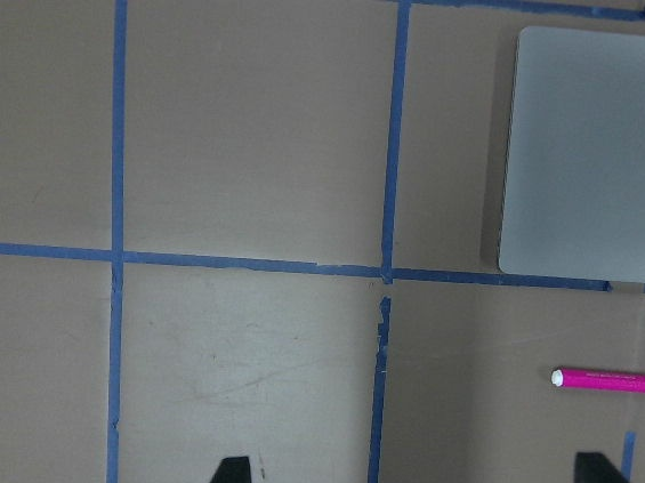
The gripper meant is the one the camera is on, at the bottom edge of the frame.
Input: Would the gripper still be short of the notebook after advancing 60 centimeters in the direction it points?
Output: No.
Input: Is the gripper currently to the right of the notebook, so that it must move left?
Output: No.
